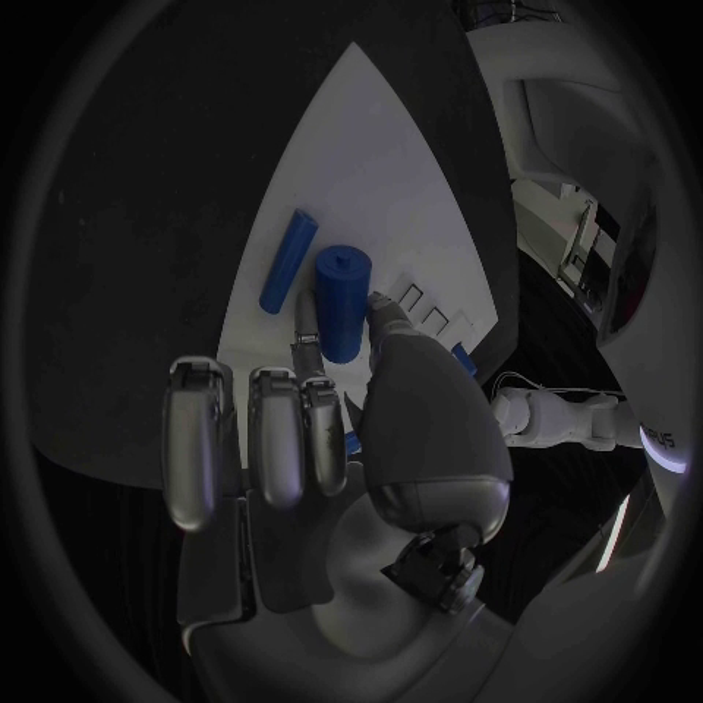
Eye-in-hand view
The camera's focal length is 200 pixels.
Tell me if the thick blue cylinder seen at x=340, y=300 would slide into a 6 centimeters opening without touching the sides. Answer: yes
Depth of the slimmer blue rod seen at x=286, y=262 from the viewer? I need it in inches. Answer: approx. 4.0 inches
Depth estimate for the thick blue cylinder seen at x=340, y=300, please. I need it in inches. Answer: approx. 4.3 inches
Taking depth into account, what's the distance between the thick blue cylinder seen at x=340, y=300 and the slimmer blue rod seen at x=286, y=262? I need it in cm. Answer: approx. 3.5 centimeters
